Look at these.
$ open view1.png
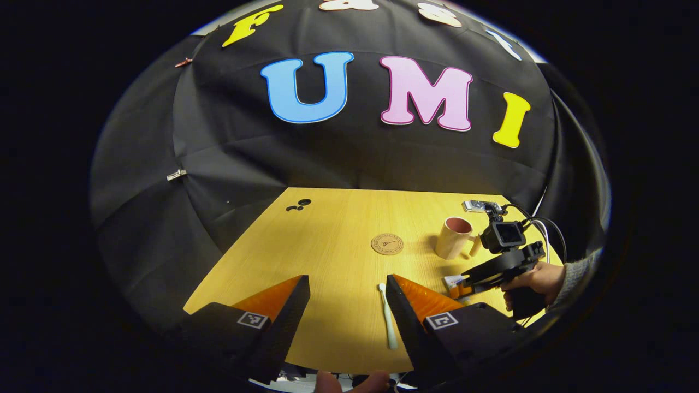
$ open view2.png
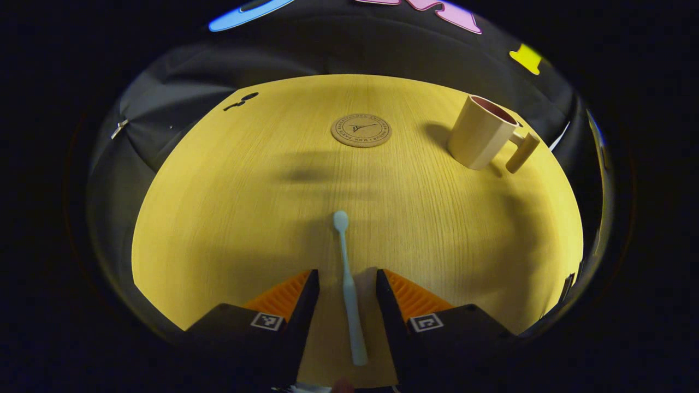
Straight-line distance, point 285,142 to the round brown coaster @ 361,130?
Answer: Approx. 11.5 centimeters.
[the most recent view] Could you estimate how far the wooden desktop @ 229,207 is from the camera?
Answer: Approx. 18.3 centimeters.
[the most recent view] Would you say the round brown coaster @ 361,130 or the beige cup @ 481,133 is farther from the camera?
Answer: The round brown coaster.
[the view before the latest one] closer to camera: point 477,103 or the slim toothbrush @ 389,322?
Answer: The slim toothbrush @ 389,322.
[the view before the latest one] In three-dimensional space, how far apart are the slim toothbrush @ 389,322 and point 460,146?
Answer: Approx. 68.5 centimeters.
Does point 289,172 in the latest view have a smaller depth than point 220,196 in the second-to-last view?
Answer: Yes.
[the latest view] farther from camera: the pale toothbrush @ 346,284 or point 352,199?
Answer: Point 352,199.
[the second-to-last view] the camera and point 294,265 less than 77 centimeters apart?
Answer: Yes.
